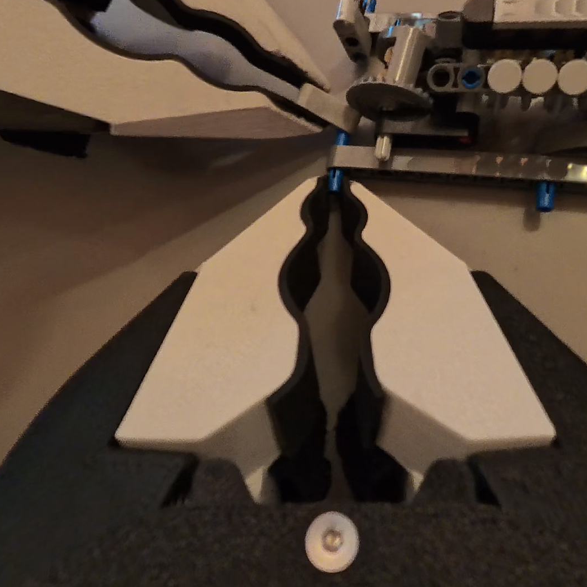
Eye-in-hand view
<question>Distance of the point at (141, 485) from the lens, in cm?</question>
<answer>About 6.5 centimetres.</answer>
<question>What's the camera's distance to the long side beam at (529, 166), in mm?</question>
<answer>About 121 millimetres.</answer>
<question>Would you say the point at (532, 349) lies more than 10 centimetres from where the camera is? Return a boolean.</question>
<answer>False</answer>
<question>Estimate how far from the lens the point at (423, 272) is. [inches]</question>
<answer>About 3.7 inches.</answer>
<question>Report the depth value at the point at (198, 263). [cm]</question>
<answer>About 16.6 centimetres.</answer>
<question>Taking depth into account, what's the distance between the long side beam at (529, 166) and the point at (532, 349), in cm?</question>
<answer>About 7.1 centimetres.</answer>
